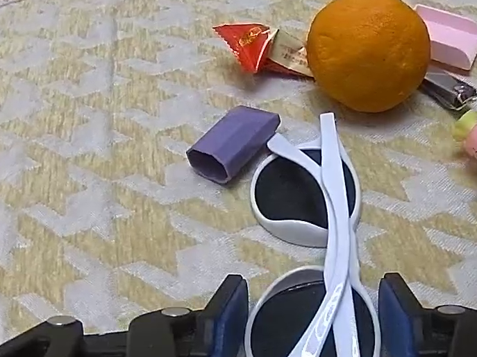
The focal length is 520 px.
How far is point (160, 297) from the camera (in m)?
0.171
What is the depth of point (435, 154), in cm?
21.8
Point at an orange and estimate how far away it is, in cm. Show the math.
Pixel: (365, 44)
Edge pixels: (325, 7), (411, 93)
Size in pixels = √((411 - 325)² + (93 - 7)²) = 122 px
Physical size ≈ 5.1 cm
Distance = focal length · physical size / size in pixels = 520 · 5.1 / 122 = 21.7 cm
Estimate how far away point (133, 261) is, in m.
0.181
